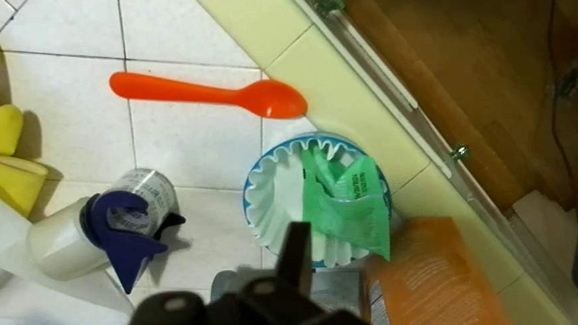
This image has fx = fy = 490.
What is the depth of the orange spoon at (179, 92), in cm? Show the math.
Physical span ~ 15.8 cm
Edges: (110, 88), (307, 101)
Apparent span = sqrt((307 - 110)**2 + (101 - 88)**2) = 197 px
Distance from the camera = focal length * physical span / apparent span = 490 * 15.8 / 197 = 39.3 cm
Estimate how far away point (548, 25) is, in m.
1.32
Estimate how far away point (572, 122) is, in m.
1.43
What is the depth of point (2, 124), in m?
0.38
